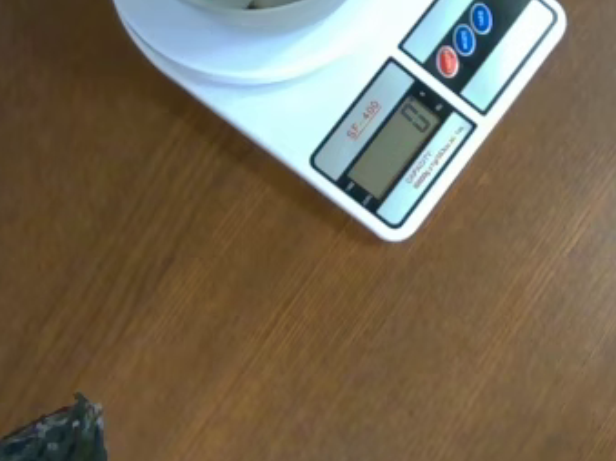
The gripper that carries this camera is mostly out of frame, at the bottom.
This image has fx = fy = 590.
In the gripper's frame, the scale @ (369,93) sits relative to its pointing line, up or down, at 8 millimetres up.
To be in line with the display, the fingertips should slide 9 millimetres to the right.
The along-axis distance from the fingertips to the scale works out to 222 millimetres.
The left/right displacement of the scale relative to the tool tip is 9 millimetres to the left.
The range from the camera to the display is 293 millimetres.
